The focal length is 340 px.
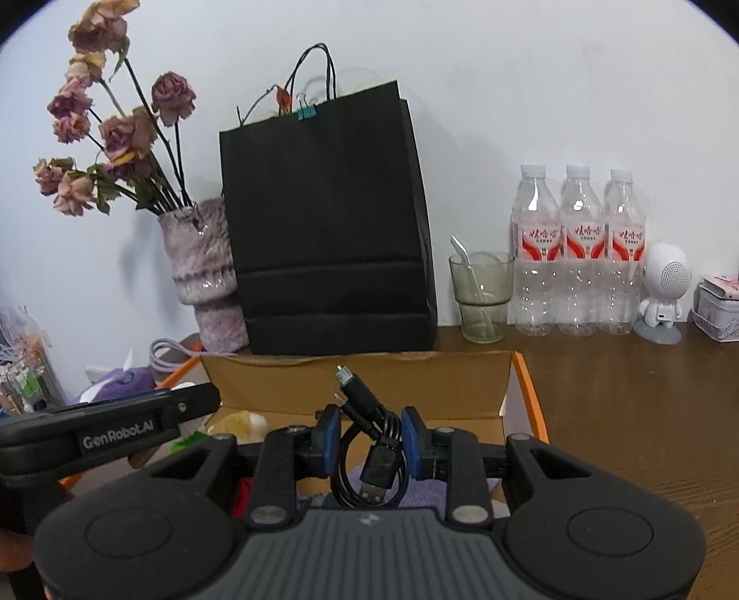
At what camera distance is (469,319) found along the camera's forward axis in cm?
44.4

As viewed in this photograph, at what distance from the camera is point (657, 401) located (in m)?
0.263

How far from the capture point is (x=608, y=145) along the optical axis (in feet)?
1.098

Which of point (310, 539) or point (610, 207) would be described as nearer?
point (310, 539)

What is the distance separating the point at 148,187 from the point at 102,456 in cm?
46.3

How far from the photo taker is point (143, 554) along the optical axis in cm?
3.7

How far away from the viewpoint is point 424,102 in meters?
0.386

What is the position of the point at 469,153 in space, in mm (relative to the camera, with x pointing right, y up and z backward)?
(132, 239, -403)

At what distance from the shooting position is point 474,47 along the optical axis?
1.075 feet

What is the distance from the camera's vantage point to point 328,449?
0.302 feet

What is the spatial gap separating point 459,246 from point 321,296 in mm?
205

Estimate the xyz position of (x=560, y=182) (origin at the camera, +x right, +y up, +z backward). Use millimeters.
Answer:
(254, 202, -381)

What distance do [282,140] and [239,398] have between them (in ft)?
1.023

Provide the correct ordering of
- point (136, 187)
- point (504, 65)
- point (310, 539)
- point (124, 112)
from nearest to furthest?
point (310, 539)
point (504, 65)
point (136, 187)
point (124, 112)

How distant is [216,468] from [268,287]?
1.285 ft

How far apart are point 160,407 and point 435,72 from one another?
19.02 inches

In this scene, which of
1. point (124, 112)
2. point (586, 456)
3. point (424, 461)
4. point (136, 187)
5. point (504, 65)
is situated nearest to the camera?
point (424, 461)

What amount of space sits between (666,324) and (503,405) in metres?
0.325

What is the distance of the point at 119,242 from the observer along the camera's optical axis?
64.4 centimetres

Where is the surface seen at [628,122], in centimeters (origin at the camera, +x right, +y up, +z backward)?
(35.7, 29.1, -30.7)

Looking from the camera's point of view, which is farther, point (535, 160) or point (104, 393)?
point (535, 160)

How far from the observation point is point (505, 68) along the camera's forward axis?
331mm

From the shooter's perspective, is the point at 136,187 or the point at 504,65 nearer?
the point at 504,65
